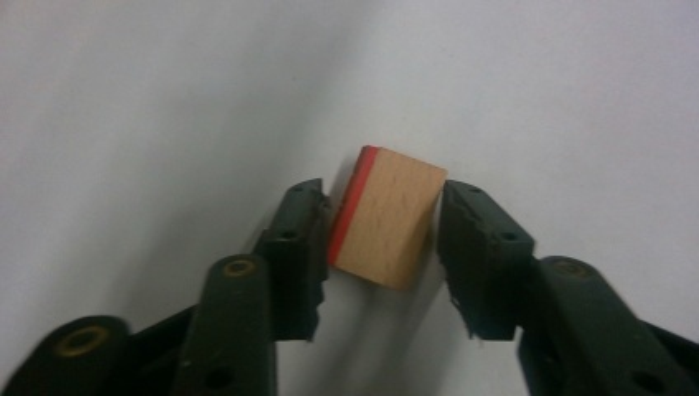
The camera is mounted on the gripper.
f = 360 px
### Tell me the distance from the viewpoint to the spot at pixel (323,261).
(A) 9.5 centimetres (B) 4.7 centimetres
A

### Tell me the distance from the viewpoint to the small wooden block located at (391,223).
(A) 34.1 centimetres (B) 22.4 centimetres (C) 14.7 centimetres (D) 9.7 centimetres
D

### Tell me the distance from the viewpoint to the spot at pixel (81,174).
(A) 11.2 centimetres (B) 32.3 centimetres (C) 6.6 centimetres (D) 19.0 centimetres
A

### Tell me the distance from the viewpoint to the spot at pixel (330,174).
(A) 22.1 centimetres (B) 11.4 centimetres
B

